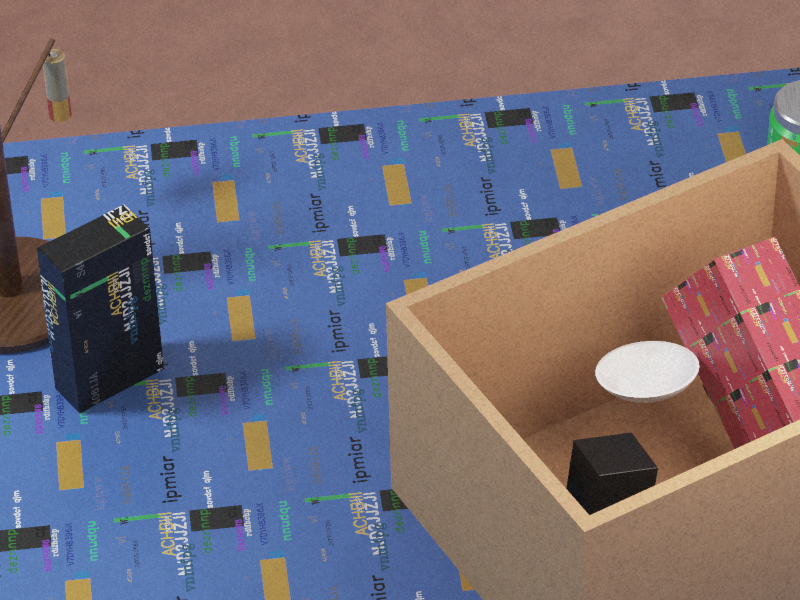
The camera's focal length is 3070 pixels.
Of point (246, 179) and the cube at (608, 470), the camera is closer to the cube at (608, 470).
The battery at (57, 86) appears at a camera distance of 2.81 m.
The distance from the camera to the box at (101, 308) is 2.70 m.
